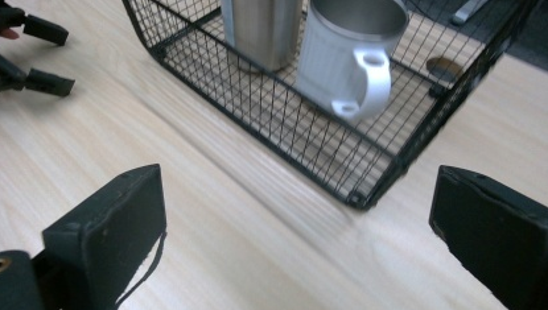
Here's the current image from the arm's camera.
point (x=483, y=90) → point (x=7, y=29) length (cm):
57.5
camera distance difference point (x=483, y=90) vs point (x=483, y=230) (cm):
28.6
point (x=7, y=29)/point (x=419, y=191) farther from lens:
point (x=7, y=29)
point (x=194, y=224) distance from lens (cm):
25.8
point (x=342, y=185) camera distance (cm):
27.7
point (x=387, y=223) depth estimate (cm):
26.5
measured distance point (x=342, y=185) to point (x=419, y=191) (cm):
7.8
